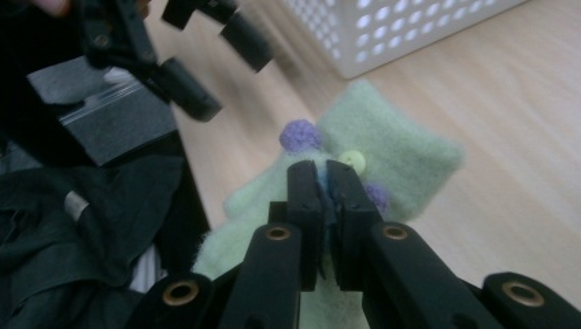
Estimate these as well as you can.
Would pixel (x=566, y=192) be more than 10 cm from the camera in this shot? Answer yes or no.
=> yes
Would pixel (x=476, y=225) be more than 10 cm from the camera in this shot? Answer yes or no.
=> yes
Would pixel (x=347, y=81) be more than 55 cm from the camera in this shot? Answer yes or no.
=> no
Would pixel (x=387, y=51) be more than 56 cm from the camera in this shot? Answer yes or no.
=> no
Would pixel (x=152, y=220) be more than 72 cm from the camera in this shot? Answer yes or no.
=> no
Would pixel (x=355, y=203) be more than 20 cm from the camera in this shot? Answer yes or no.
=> no
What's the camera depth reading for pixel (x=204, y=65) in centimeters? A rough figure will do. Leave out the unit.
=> 29
